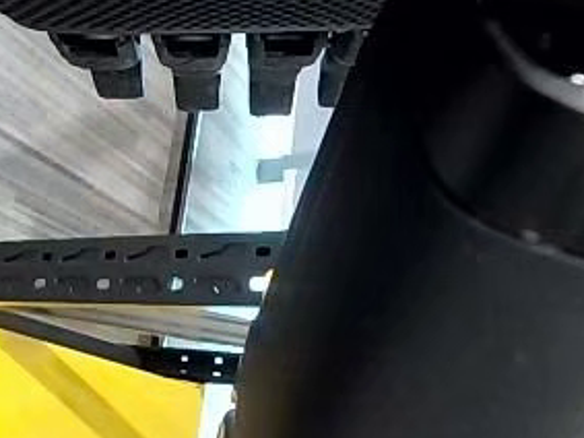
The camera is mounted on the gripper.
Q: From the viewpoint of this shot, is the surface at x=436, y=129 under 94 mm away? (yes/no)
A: Yes
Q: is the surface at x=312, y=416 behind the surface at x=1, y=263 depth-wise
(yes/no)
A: No
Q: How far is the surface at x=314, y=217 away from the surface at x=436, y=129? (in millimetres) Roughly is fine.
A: 18
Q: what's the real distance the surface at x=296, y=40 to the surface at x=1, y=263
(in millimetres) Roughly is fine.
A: 374
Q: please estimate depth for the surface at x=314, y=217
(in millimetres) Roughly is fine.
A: 67
